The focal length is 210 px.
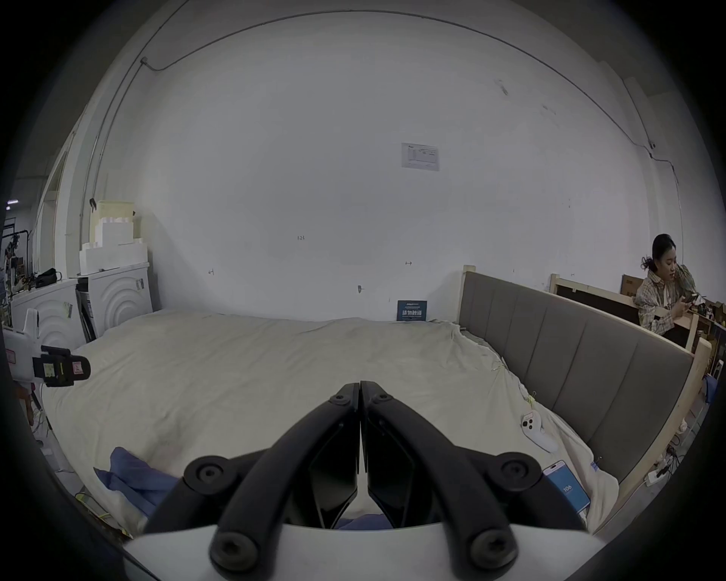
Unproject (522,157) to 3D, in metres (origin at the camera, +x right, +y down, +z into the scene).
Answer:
(1.101, -0.931, 1.025)

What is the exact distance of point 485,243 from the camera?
116.0 centimetres

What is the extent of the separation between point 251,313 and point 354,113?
1386mm

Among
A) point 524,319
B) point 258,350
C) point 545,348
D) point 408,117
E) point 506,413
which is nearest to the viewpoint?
point 506,413

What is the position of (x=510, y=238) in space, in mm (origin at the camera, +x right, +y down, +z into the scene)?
(948, -339, 1151)

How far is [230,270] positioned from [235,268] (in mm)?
41

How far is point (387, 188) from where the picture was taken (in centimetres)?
110.2

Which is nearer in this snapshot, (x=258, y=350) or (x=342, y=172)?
(x=258, y=350)

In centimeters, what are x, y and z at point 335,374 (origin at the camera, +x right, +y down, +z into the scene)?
(-8.9, 26.9, 66.0)

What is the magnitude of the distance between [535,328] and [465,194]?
90.4 centimetres

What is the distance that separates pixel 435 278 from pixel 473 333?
15.89 inches

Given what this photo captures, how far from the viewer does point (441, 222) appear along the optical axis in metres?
1.140

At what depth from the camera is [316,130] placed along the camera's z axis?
1.021 m

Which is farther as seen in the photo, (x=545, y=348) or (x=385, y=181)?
(x=385, y=181)

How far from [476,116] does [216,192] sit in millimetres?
1775

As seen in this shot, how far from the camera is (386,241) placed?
1162mm

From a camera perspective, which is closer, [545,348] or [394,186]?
[545,348]

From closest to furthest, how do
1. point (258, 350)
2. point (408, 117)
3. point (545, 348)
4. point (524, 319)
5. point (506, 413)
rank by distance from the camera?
point (506, 413)
point (545, 348)
point (524, 319)
point (258, 350)
point (408, 117)

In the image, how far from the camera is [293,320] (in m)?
1.241

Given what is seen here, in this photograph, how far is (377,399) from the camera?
0.274 feet

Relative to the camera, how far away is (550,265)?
1.181 metres

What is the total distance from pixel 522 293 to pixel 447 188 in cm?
78.0

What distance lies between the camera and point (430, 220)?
3.734 feet
